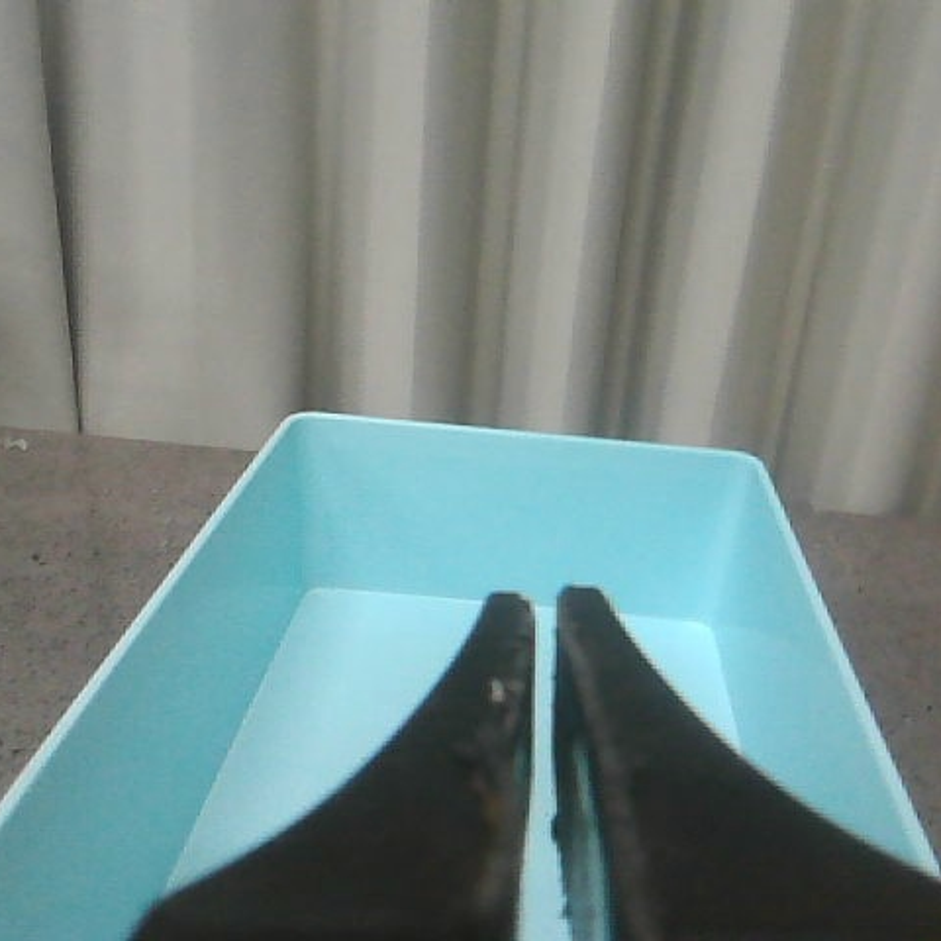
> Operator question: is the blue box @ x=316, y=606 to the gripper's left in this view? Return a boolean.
True
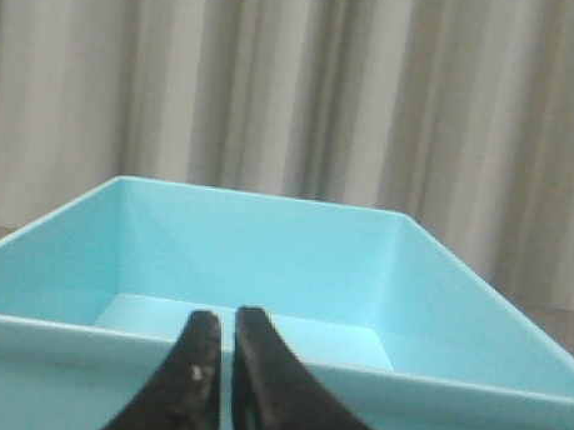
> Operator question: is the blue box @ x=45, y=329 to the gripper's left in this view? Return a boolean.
True
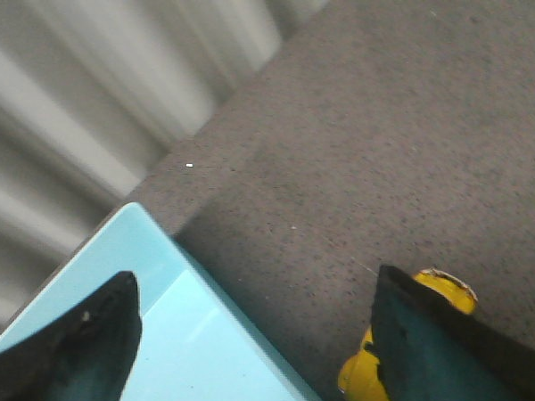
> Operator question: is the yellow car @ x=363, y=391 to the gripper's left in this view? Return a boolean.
False
